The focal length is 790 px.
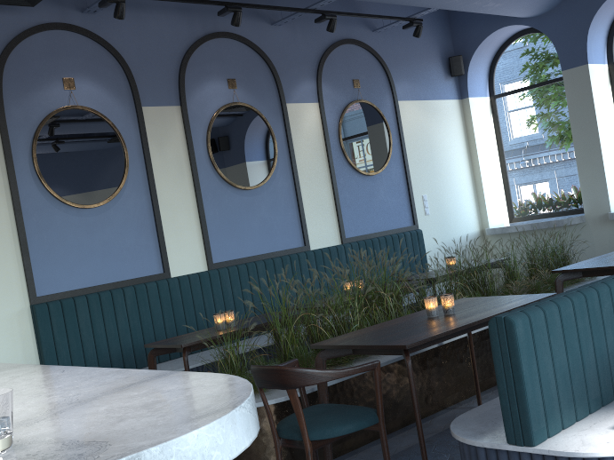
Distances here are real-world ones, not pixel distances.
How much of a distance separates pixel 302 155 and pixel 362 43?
1708mm

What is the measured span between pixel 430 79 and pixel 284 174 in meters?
2.84

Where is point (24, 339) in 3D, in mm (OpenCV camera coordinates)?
(-2171, 843, 5985)

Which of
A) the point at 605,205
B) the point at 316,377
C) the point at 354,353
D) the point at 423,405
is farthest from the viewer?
the point at 605,205

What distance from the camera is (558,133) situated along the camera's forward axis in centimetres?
985

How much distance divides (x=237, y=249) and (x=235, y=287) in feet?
1.28

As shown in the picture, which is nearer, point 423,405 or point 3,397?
point 3,397

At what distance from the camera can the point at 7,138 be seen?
6050mm

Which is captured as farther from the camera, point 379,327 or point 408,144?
point 408,144

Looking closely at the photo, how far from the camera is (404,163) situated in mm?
9273

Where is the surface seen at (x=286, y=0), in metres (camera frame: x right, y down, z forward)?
(-0.22, -2.40, 8.28)

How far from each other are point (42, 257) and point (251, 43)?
3.07 metres

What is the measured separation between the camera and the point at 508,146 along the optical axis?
10.4m

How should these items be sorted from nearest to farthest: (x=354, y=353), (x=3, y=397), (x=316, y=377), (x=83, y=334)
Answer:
(x=3, y=397) → (x=316, y=377) → (x=354, y=353) → (x=83, y=334)

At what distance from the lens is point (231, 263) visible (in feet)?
24.2

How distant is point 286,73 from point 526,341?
5.67m

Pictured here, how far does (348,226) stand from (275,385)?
4.98m

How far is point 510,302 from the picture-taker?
4.74m

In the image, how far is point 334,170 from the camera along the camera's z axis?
8.45m

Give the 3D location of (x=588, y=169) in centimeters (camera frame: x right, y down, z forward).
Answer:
(321, -69, 910)

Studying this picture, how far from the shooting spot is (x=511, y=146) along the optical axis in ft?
33.9

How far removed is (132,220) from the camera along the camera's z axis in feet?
22.1

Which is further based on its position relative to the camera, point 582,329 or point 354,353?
point 354,353
